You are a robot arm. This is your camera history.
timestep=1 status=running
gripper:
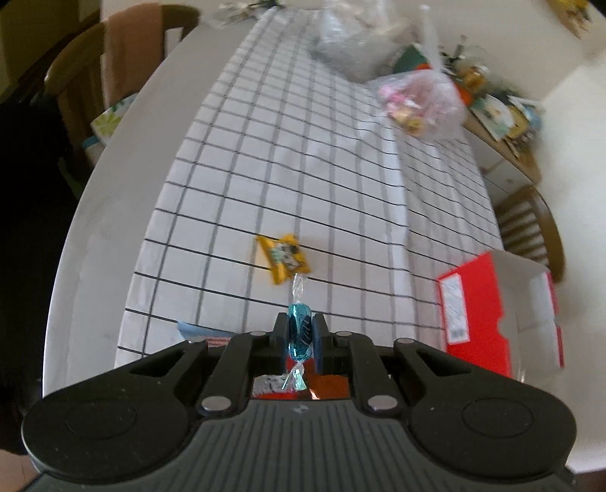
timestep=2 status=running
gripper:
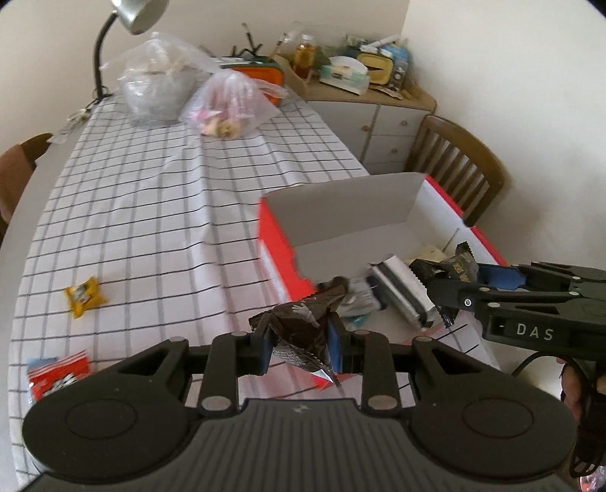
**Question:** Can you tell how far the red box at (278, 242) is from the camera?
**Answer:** approximately 29.3 centimetres

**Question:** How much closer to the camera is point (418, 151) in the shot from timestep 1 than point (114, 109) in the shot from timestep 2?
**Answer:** 8.6 centimetres

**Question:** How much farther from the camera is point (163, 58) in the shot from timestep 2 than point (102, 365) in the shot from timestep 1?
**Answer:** 30.5 centimetres

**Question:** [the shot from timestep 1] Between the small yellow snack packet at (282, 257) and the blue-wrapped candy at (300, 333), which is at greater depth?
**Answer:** the small yellow snack packet

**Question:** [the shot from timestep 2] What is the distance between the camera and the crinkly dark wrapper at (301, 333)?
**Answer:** approximately 13.2 centimetres

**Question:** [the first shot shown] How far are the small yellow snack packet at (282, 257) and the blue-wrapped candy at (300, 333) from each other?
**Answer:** approximately 15.9 centimetres

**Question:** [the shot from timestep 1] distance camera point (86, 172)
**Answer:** approximately 55.0 centimetres

